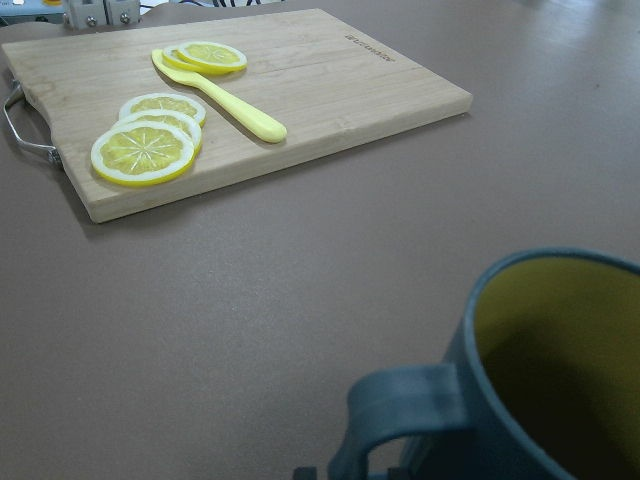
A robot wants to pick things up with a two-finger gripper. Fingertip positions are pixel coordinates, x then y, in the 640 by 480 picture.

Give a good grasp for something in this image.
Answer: [[83, 142], [216, 157]]

